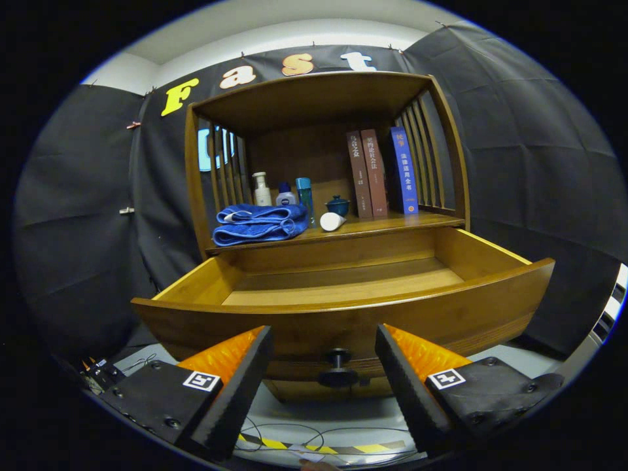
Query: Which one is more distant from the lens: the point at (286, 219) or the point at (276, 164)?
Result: point at (276, 164)
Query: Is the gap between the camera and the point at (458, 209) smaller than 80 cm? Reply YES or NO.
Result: YES
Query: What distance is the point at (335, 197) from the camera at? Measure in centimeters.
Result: 61.6
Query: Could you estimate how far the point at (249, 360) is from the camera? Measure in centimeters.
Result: 8.8
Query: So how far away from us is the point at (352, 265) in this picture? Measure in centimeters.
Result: 49.6
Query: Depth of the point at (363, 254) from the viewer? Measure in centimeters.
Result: 48.6
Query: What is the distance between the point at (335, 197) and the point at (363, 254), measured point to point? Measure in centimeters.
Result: 22.4
